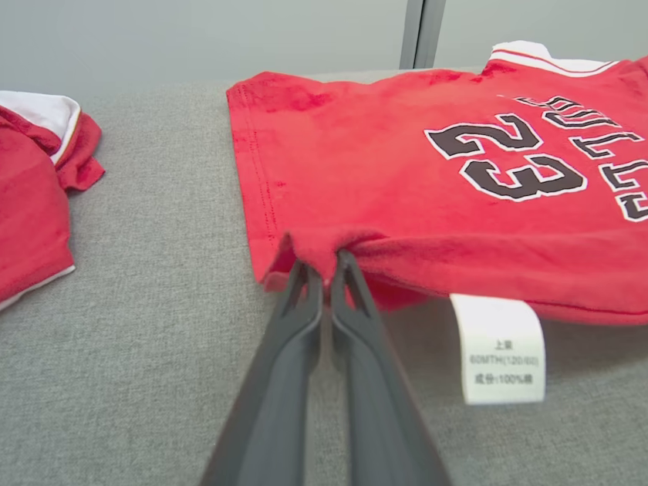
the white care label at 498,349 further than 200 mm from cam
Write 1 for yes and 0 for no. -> 0
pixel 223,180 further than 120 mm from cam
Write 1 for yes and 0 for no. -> 1
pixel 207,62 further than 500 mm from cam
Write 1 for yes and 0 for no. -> 1
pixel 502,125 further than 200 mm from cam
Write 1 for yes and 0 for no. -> 1
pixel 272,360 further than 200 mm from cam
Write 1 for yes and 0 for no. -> 0
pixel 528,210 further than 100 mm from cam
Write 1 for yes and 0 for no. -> 1
